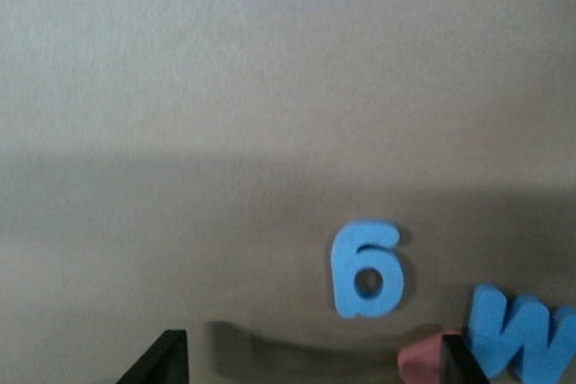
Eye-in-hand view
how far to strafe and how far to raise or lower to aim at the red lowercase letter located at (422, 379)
Right by 0.039 meters; down by 0.002 meters

